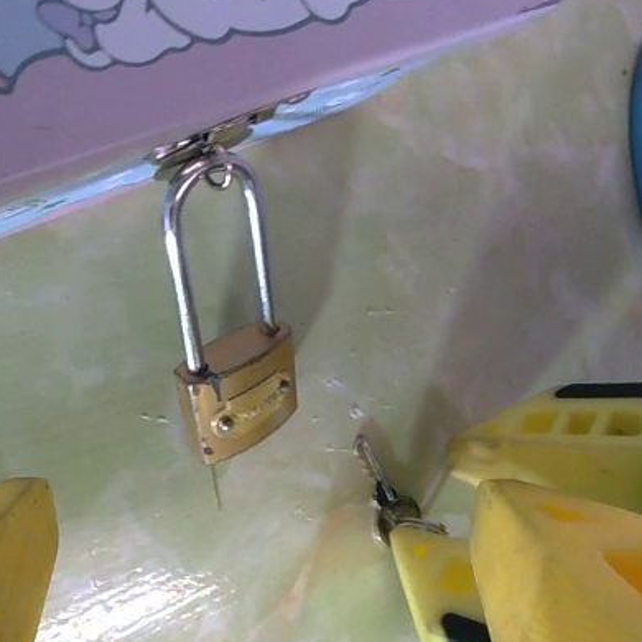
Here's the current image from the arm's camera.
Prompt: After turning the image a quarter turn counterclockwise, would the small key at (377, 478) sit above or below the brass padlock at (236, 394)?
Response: Above

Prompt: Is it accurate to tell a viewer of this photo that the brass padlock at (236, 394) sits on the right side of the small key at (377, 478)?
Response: No

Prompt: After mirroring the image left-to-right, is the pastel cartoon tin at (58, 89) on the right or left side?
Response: Right

